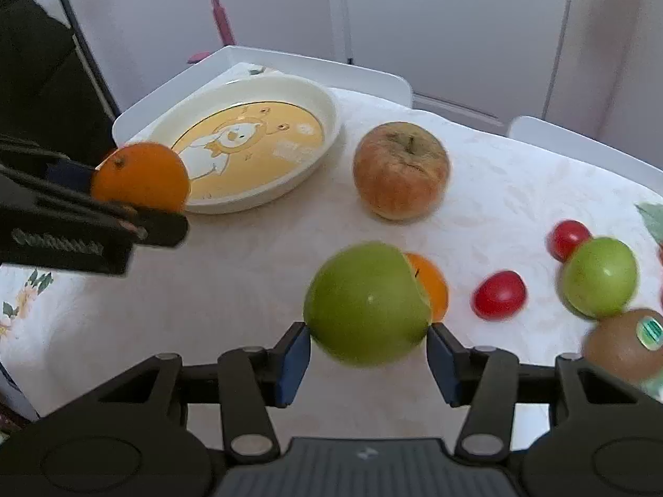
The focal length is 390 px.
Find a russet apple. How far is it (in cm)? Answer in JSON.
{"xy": [402, 170], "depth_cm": 25.5}
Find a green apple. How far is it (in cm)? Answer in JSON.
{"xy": [367, 303], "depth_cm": 12.0}
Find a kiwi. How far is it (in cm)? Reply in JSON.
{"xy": [624, 344], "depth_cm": 19.0}
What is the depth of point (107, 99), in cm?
55.0
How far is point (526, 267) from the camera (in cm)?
26.7
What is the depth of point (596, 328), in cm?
21.9
